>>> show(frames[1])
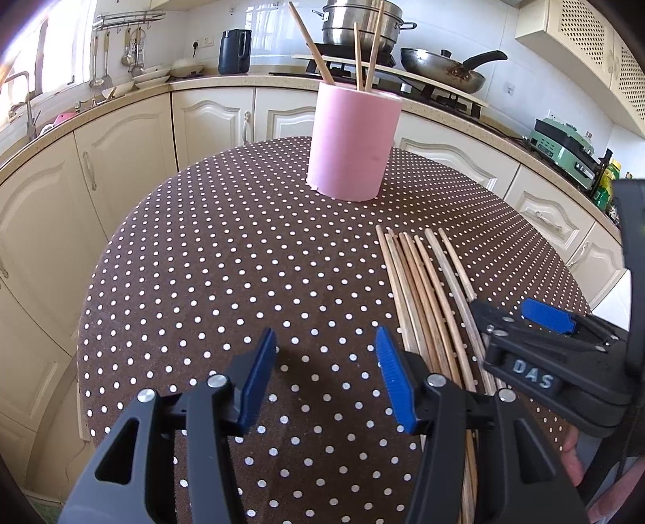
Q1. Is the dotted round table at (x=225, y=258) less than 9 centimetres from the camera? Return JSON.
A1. {"estimate": false}

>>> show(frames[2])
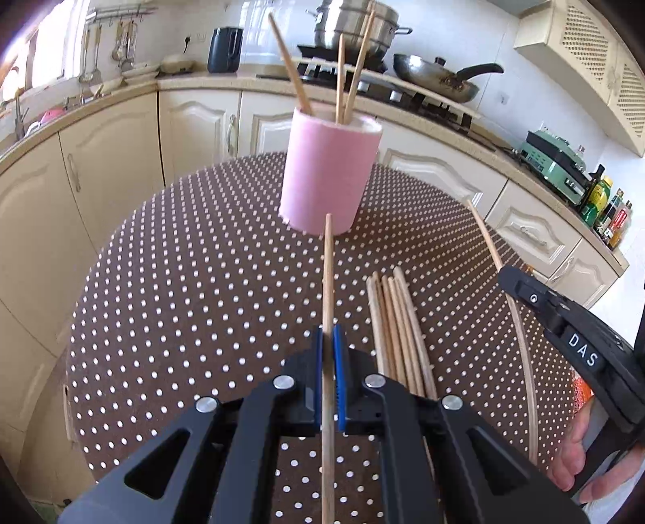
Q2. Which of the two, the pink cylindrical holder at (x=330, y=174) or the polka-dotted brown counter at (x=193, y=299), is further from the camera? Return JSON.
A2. {"estimate": "pink cylindrical holder"}

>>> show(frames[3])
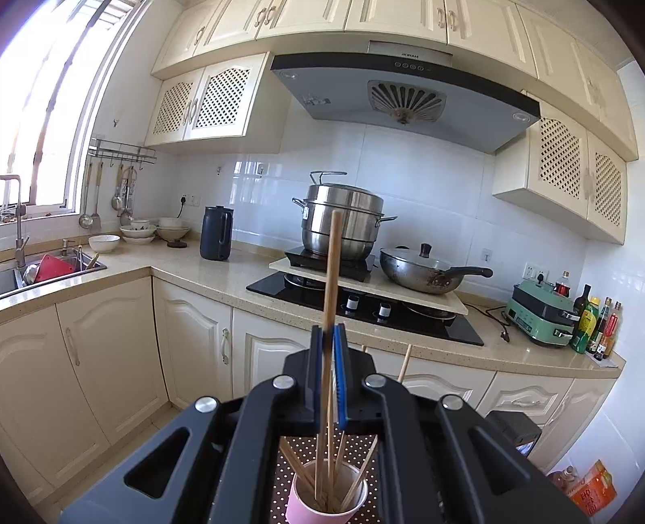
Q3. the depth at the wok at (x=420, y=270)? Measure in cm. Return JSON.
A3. {"estimate_cm": 71.9}

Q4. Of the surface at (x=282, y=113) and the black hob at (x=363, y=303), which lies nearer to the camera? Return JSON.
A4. {"estimate": "black hob at (x=363, y=303)"}

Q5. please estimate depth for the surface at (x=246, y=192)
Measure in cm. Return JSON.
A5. {"estimate_cm": 129.9}

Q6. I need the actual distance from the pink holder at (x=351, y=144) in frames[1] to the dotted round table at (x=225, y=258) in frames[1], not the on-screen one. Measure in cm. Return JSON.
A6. {"estimate_cm": 14.4}

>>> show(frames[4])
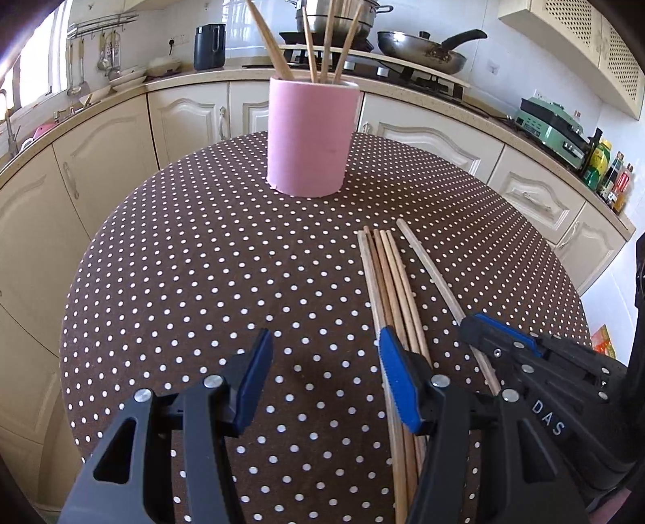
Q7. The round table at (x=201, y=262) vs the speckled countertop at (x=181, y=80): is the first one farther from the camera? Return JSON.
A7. {"estimate": false}

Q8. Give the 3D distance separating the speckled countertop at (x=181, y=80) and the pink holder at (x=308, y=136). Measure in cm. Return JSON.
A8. {"estimate_cm": 78.6}

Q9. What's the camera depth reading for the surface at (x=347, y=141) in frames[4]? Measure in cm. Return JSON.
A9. {"estimate_cm": 21.4}

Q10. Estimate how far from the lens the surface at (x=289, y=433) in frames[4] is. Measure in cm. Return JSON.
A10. {"estimate_cm": 10.1}

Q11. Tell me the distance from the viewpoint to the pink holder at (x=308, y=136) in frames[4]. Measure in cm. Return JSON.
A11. {"estimate_cm": 19.2}

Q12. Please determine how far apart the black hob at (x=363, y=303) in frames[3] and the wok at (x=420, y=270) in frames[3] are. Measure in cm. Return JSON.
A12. {"estimate_cm": 21.1}

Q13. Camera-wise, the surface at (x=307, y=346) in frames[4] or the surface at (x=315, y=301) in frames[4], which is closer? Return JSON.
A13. {"estimate": "surface at (x=307, y=346) in frames[4]"}

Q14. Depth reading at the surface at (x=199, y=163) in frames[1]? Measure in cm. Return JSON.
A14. {"estimate_cm": 27.2}

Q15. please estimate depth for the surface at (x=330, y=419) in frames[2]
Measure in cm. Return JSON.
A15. {"estimate_cm": 10.0}

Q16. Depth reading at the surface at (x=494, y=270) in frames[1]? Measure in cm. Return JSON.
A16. {"estimate_cm": 20.4}

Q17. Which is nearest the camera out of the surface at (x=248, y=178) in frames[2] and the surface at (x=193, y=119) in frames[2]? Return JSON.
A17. {"estimate": "surface at (x=248, y=178) in frames[2]"}

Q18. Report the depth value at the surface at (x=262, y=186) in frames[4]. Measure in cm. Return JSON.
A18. {"estimate_cm": 24.3}

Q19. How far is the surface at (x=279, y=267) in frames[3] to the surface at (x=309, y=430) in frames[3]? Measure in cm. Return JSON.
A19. {"estimate_cm": 75.4}

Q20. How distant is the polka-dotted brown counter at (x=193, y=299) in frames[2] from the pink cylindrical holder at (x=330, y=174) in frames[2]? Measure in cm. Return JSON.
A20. {"estimate_cm": 14.7}

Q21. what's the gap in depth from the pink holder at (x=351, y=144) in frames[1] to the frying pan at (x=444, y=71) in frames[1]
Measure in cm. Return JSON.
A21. {"estimate_cm": 33.2}

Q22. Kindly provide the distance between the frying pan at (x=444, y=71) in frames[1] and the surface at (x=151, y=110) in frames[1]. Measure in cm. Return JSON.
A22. {"estimate_cm": 101.2}

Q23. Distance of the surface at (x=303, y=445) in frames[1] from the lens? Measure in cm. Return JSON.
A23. {"estimate_cm": 9.2}

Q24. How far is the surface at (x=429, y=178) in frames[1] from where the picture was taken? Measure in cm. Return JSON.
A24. {"estimate_cm": 33.6}

